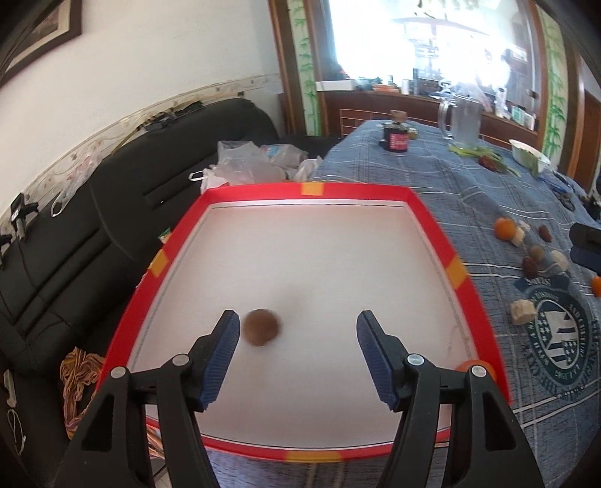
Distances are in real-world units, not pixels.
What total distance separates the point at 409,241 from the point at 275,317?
6.30 inches

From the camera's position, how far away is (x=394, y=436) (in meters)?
0.098

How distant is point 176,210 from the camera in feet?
2.740

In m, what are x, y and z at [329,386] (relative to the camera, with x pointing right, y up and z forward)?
(0.020, -0.083, 0.127)

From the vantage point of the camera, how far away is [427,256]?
0.682ft

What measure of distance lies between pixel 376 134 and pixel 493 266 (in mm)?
434

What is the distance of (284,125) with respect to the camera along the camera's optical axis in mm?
1590

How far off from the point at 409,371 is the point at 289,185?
0.811ft

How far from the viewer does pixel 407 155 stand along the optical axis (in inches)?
16.07

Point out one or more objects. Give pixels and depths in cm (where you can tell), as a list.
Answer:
- glass pitcher [464, 120]
- red-rimmed tray [460, 270]: 16.2 cm
- dark jar [394, 137]: 41.3 cm
- white bowl [527, 157]
- table [431, 180]: 32.7 cm

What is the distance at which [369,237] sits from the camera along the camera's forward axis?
23.2 cm

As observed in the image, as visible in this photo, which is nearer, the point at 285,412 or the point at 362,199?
the point at 285,412

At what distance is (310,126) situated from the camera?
1.428m

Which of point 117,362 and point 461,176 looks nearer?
point 117,362

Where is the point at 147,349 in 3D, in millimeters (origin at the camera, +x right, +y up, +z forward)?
(-116, -73, 140)

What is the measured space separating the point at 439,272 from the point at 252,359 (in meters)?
0.180

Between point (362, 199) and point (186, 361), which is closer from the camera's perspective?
point (186, 361)

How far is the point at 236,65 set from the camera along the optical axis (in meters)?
1.081
